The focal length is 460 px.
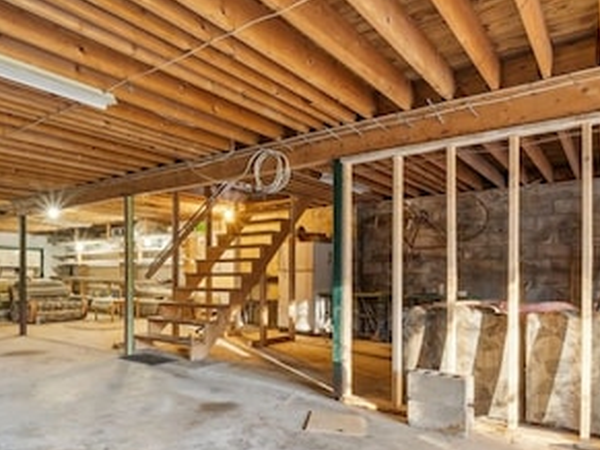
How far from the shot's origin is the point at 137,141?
4923 mm

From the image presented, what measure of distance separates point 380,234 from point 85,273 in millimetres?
7972

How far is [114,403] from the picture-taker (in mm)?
3818

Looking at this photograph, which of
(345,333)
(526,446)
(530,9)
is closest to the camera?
(530,9)

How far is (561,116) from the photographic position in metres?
3.70

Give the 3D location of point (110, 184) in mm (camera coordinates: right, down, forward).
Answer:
(-2973, -579, 6772)

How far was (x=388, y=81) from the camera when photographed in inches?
145

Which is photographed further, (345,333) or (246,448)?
(345,333)

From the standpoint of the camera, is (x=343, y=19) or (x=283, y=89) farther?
(x=283, y=89)

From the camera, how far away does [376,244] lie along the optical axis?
8.99 meters

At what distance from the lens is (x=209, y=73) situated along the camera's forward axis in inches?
132

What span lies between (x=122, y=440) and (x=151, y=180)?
398 centimetres

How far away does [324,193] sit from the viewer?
7493mm

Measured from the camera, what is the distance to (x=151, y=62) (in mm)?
3138

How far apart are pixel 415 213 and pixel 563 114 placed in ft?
15.7

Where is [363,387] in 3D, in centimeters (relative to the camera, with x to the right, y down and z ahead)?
(64, 177, 487)

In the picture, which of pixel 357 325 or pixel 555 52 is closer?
pixel 555 52

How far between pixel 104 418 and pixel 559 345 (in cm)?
364

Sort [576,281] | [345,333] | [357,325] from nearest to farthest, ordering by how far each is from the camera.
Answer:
[345,333] → [576,281] → [357,325]

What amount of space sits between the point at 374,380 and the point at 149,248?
7567 mm

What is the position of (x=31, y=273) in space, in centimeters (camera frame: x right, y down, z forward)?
(-813, 150, 1264)

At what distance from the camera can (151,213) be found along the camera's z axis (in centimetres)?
1028

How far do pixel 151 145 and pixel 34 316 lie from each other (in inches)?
260
